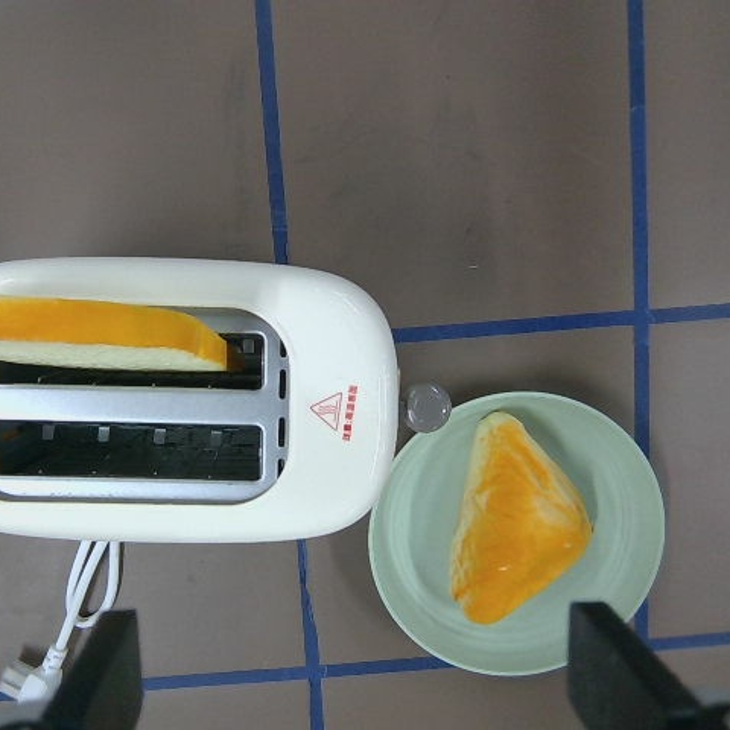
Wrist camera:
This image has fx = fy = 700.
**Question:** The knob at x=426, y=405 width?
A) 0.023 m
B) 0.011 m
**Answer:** A) 0.023 m

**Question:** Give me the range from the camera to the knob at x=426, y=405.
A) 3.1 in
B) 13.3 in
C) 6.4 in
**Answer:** B) 13.3 in

